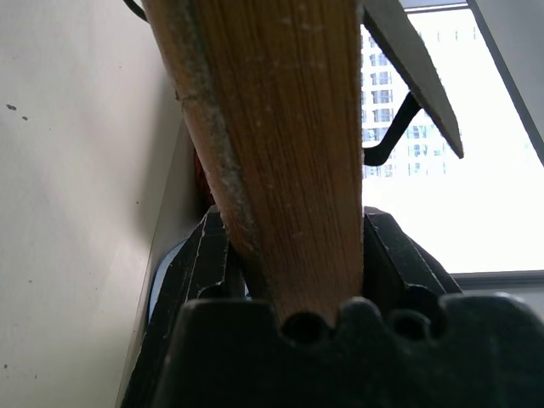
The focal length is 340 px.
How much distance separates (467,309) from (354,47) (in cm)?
5.4

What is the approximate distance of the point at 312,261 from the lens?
6.8 cm

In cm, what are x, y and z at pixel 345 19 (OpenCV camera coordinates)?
(1.5, -3.5, 6.2)

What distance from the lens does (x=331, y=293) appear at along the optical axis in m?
0.076

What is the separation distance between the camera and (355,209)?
0.066 meters

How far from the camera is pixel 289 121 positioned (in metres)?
0.062

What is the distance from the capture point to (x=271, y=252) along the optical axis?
66 mm

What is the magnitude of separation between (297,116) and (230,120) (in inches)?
0.52

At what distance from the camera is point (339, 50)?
6.4 centimetres

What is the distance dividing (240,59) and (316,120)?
1.8cm

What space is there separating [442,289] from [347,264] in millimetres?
18

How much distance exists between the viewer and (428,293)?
0.063 metres

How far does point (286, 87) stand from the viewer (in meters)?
0.063

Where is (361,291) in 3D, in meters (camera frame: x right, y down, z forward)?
(0.022, 0.020, 0.078)

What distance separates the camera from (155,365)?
6.8 cm

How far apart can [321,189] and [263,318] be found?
25mm

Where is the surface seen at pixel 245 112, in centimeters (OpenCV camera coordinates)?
(-0.4, -1.8, 6.5)

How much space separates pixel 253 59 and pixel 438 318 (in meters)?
0.059
